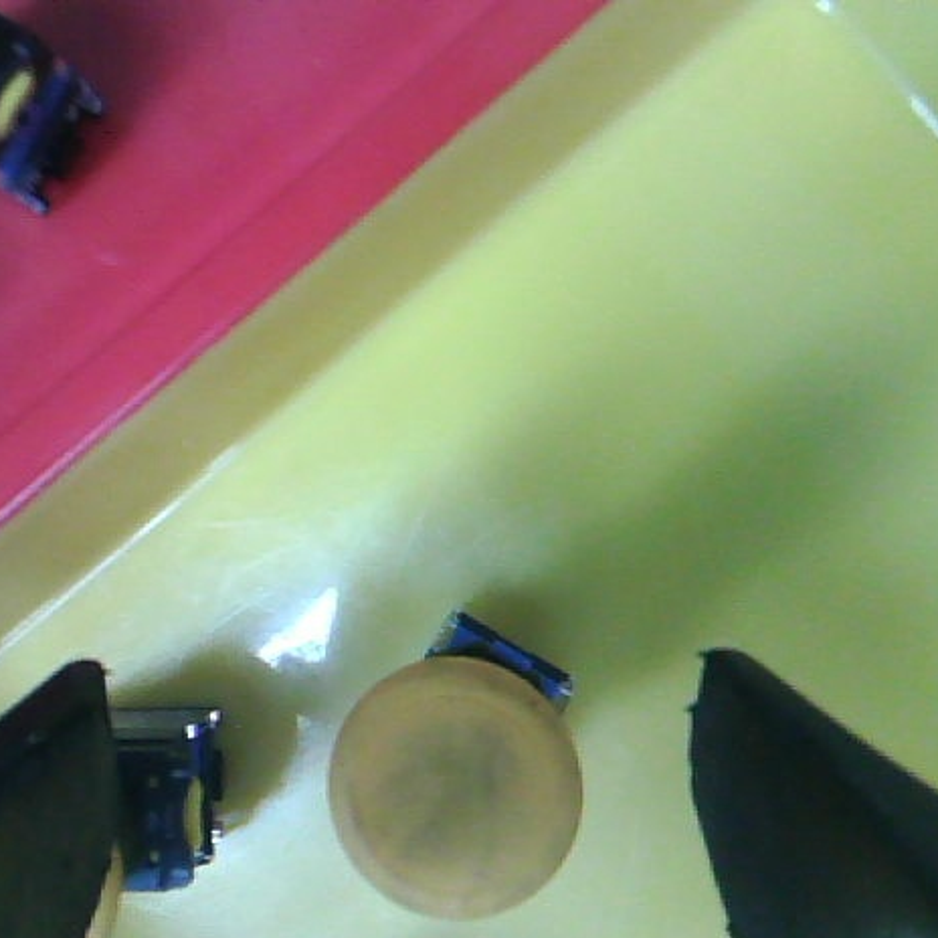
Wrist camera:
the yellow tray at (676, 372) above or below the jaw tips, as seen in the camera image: above
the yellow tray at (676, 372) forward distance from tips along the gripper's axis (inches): 5
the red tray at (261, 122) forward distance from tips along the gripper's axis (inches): 6
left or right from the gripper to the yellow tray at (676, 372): right
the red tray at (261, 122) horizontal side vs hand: left
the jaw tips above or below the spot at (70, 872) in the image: above
